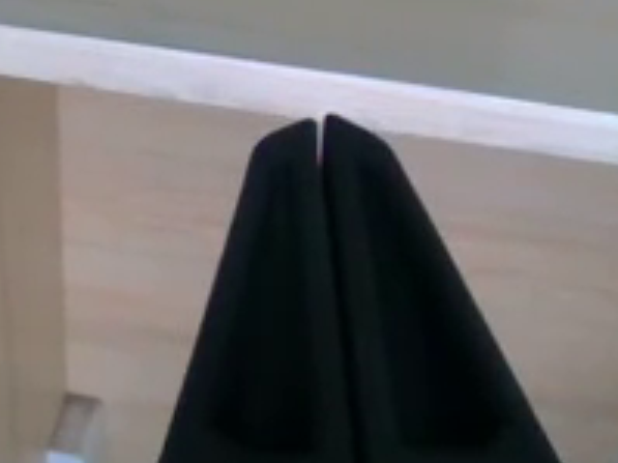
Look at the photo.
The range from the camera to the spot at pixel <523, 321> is 0.942 meters.
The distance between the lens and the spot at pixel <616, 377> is 0.982 meters.
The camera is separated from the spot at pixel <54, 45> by 0.300 meters.
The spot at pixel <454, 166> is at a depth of 0.831 meters.
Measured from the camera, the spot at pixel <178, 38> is 0.302 meters away.
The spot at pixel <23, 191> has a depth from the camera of 0.739 meters.
